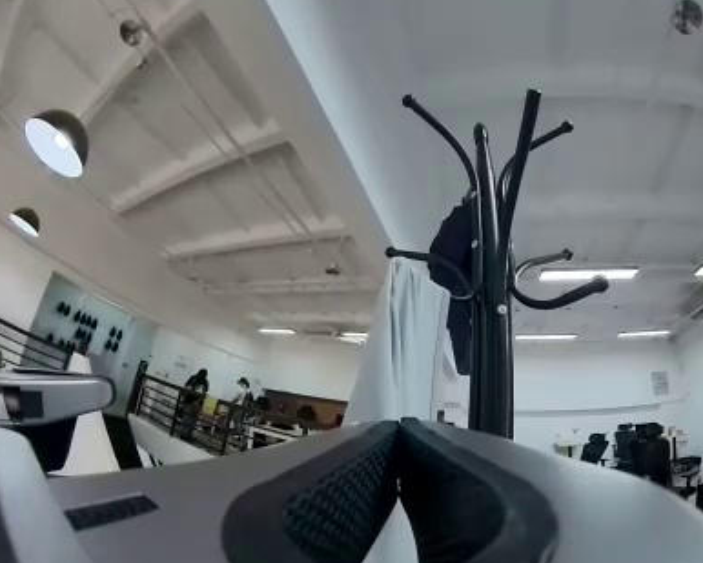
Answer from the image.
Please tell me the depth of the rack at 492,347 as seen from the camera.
about 0.3 m
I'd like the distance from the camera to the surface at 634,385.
about 3.7 m
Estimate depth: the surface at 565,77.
about 1.5 m
